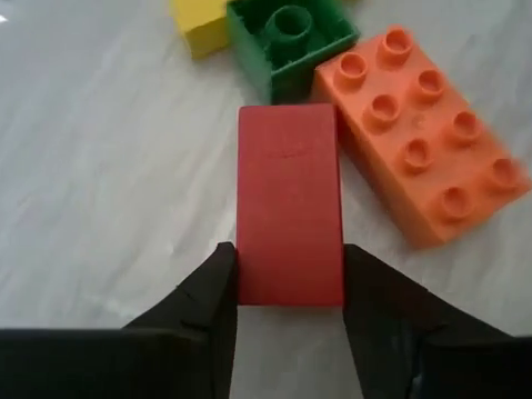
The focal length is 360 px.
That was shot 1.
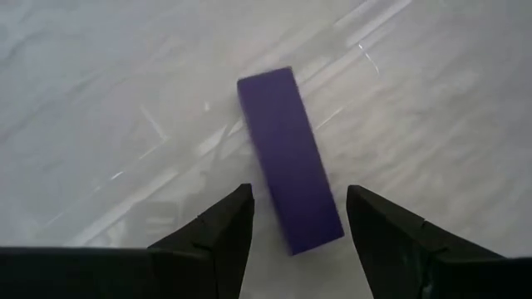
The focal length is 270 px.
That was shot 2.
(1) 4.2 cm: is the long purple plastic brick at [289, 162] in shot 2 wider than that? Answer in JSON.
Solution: {"answer": false}
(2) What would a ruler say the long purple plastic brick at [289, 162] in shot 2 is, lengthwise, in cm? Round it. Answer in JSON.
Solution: {"answer_cm": 8}
